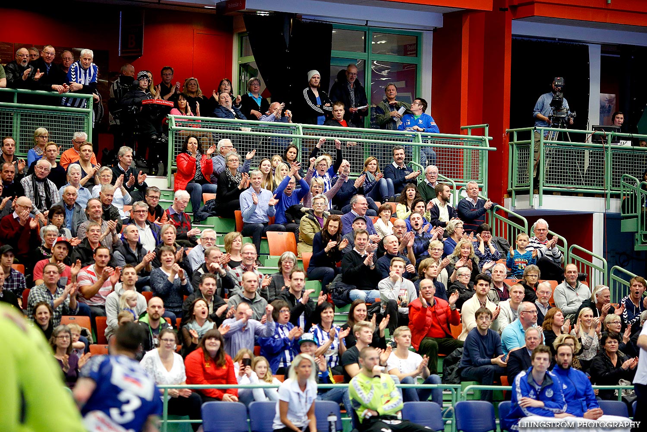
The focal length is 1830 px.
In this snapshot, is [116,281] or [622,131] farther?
[622,131]

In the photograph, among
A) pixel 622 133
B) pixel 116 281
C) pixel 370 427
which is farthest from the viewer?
pixel 622 133

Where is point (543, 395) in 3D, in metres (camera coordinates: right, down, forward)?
(1.92, 1.57, 15.98)

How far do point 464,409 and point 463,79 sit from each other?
16314 millimetres

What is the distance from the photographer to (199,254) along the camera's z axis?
19812 mm

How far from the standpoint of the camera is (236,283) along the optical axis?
62.1 ft

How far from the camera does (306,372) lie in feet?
48.2

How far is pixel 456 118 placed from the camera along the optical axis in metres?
32.0

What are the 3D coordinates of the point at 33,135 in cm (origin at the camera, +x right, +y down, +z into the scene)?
(-373, -103, 2355)

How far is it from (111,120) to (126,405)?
20.3m

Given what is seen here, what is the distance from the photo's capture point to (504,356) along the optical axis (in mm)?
18187

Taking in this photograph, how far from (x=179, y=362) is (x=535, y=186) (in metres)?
14.5

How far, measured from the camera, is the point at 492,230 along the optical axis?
2723 centimetres

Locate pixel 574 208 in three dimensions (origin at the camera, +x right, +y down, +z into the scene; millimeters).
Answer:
(4037, -128, 29406)

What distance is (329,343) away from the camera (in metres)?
17.4

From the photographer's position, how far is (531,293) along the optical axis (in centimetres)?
2148

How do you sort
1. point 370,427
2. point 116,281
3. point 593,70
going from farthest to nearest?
point 593,70 → point 116,281 → point 370,427

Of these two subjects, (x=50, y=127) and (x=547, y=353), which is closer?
(x=547, y=353)

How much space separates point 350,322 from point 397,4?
13949 mm

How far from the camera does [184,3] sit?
2977 cm

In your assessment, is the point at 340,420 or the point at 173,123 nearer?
the point at 340,420

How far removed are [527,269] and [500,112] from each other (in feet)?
31.9

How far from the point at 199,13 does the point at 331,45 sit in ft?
7.63
